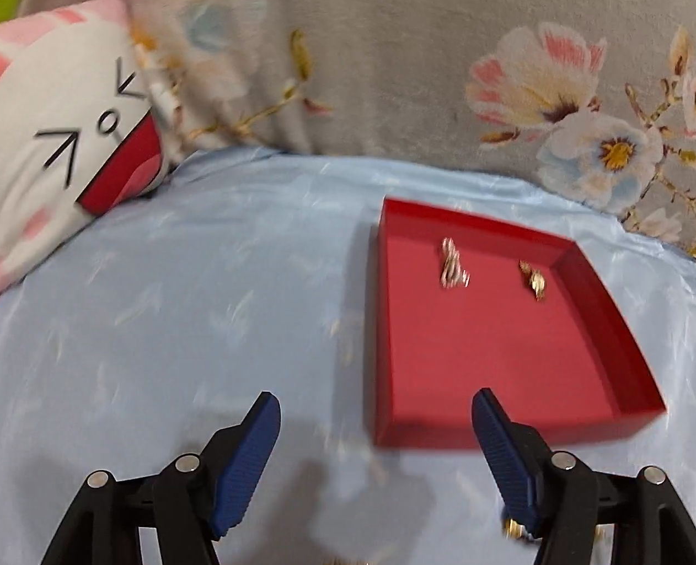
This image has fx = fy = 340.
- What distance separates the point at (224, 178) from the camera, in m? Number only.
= 0.392
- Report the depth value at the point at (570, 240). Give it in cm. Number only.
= 34.2
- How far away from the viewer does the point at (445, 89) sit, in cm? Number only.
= 37.8
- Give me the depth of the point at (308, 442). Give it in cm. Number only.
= 19.2
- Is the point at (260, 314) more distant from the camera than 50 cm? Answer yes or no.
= no
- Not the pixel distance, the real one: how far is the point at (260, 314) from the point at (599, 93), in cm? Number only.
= 49.9
